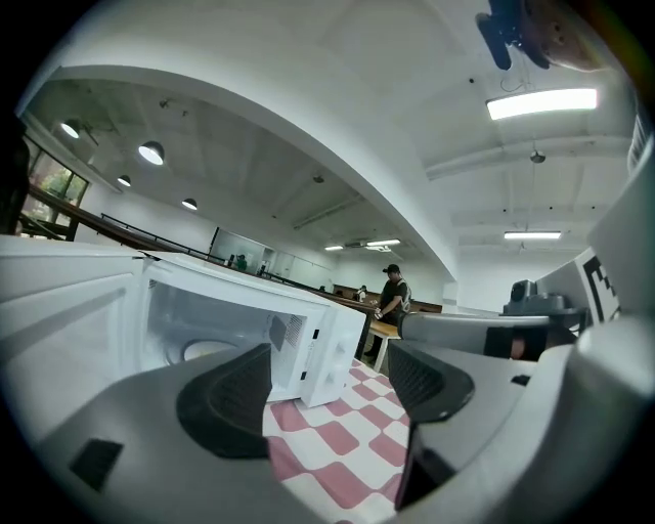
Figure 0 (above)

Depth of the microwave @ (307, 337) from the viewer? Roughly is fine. 0.3 m
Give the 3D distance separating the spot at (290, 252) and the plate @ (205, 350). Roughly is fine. 5.8 m
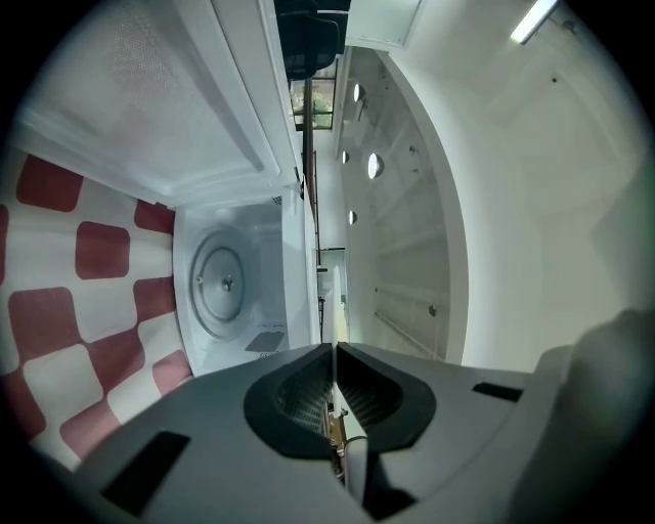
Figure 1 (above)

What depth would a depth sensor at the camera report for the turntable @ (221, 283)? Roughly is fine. 0.3 m
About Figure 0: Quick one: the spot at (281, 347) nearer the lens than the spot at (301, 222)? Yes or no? yes
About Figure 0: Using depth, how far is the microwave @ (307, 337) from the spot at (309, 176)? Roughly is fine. 3.7 m
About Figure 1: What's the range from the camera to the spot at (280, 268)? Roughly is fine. 0.5 m
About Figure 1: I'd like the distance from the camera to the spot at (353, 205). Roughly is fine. 5.5 m
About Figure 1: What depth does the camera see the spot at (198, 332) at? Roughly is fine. 0.2 m
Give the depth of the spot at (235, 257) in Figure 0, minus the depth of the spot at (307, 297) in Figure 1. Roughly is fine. 4.8 m
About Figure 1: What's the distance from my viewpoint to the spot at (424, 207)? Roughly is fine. 2.9 m
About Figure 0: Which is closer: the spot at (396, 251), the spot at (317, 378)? the spot at (317, 378)
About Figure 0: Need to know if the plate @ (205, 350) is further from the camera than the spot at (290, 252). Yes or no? no
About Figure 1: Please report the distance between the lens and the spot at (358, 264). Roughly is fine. 5.7 m
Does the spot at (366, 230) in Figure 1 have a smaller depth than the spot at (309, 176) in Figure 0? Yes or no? no
